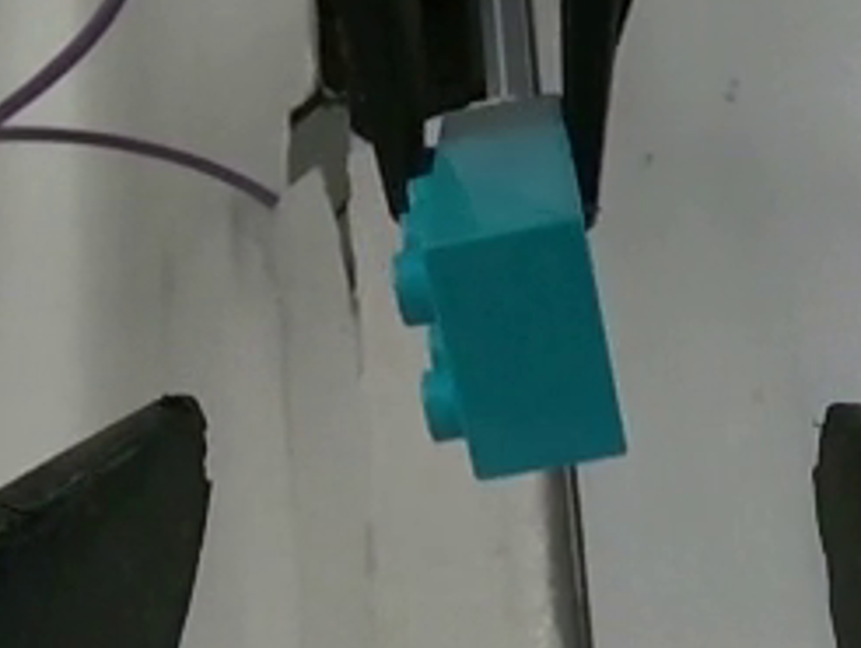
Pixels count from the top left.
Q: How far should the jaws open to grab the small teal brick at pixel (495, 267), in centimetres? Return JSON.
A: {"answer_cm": 2.3}
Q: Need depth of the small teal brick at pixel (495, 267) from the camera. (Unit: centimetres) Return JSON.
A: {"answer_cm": 15.9}
